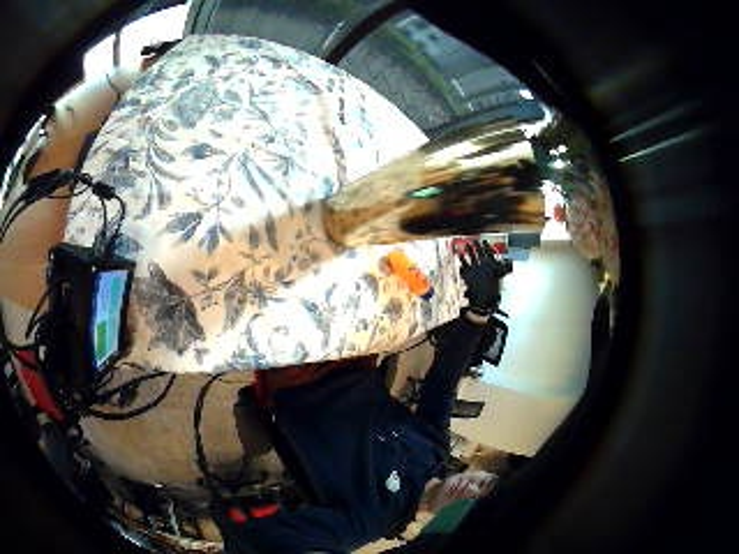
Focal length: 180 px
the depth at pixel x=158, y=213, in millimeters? ~161 mm.
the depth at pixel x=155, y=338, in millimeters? ~177 mm.
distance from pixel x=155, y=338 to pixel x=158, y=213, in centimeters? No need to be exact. ~16 cm.
